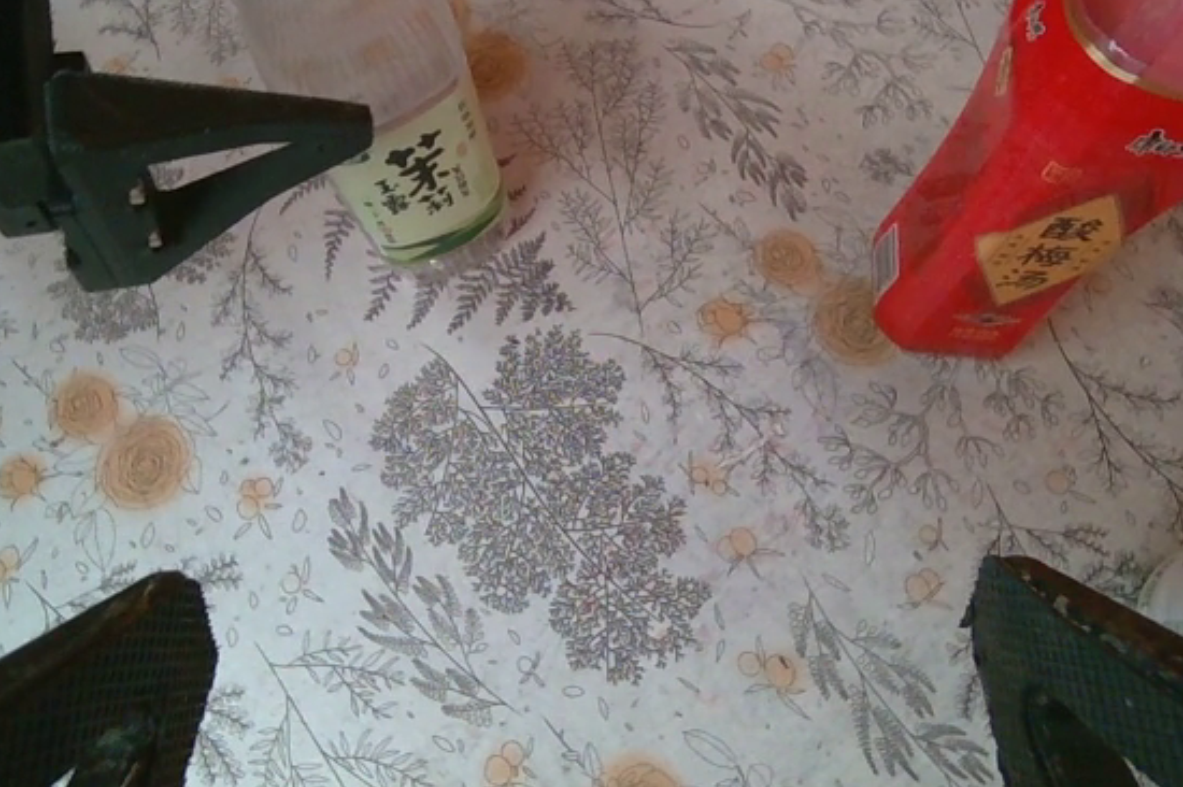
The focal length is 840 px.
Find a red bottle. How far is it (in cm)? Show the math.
Location: (1044, 170)
Edge pixels: (1011, 8), (1170, 209)
Apparent size = sqrt((1170 - 1011)^2 + (209 - 8)^2) = 256 px
True size ≈ 6.9 cm
Depth = focal length * true size / apparent size = 840 * 6.9 / 256 = 22.6 cm
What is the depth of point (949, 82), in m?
0.39
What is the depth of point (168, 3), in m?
0.44
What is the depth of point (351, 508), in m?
0.34
